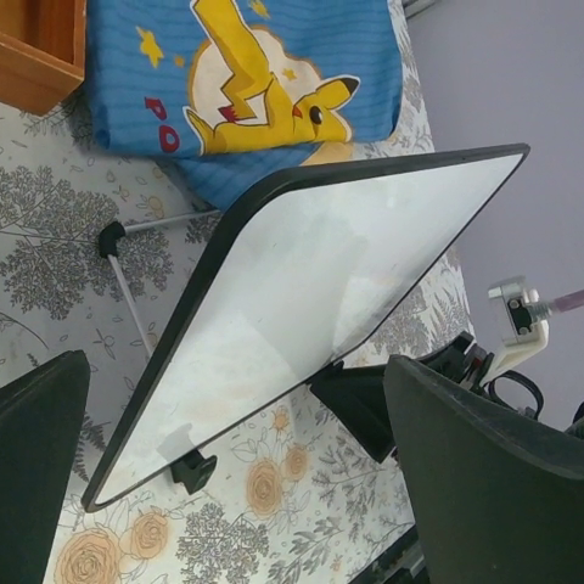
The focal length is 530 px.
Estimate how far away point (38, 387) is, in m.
0.11
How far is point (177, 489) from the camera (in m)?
0.33
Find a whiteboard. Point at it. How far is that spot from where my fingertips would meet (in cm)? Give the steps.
Where the fingertips would meet: at (238, 363), depth: about 14.9 cm
Whiteboard: at (331, 248), depth: about 21.6 cm
Ahead = object depth - fingertip depth = 21.6 - 14.9 = 6.7 cm
Right of the fingertips: about 3.7 cm
Down from the fingertips: about -3.9 cm
Total distance = sqrt(ahead^2 + right^2 + down^2) = sqrt(6.7^2 + 3.7^2 + (-3.9)^2) = 8.6 cm
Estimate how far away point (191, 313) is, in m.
0.17
